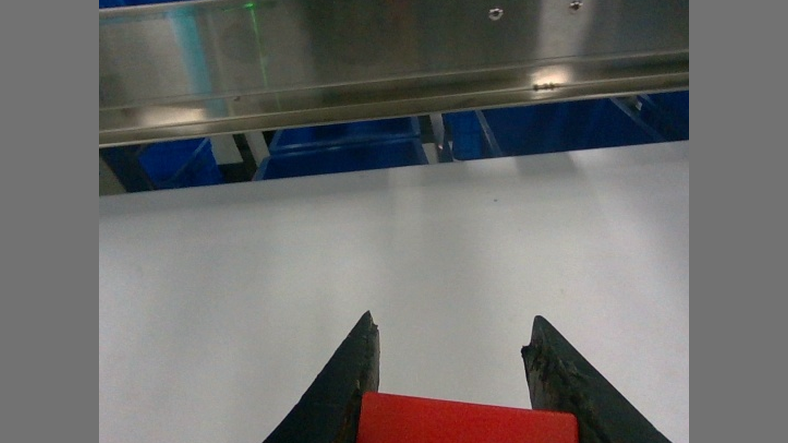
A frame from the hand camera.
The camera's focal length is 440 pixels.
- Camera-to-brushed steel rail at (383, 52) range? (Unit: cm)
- approx. 32.0 cm
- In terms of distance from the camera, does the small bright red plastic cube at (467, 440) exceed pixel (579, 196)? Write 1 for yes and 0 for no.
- 0
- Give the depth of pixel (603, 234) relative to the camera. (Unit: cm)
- approx. 37.0 cm
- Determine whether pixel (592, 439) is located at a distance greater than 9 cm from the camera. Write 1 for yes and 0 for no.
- 0
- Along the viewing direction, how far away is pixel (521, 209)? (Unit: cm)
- approx. 40.0 cm
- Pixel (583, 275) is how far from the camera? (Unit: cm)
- approx. 34.2 cm
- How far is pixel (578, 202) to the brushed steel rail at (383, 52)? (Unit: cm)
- approx. 22.2 cm
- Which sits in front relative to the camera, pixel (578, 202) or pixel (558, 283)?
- pixel (558, 283)
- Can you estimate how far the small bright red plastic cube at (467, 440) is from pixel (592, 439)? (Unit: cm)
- approx. 1.8 cm
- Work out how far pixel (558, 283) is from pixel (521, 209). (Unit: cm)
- approx. 8.5 cm
